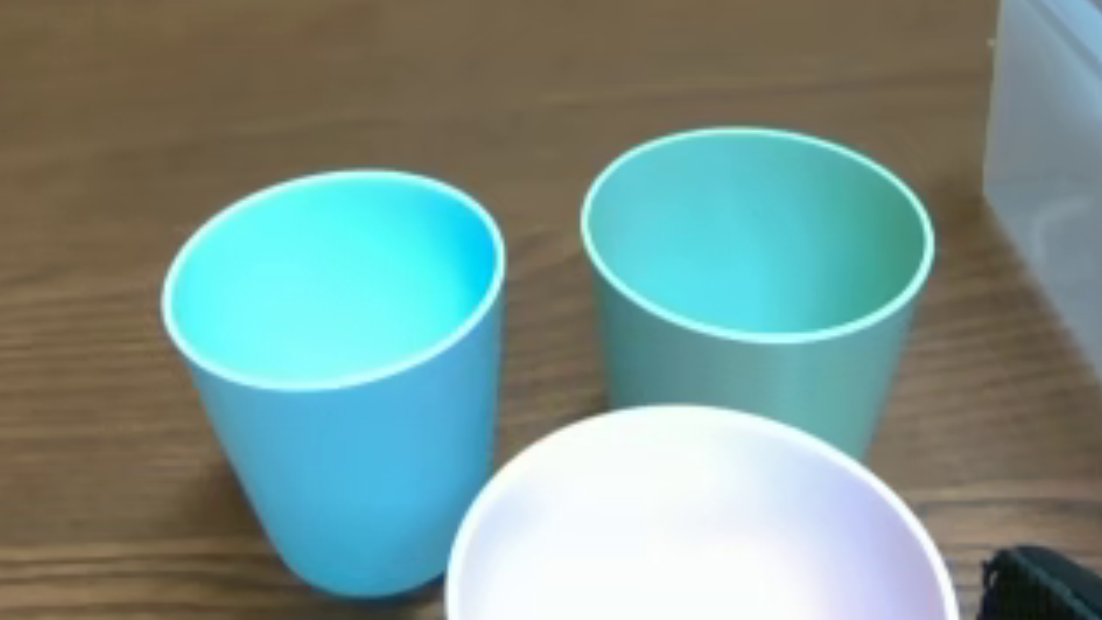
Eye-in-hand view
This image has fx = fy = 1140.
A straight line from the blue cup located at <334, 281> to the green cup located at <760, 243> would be 4 inches long.
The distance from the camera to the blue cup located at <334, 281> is 11 inches.
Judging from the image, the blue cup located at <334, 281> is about 4 inches long.
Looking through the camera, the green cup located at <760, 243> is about 12 inches away.
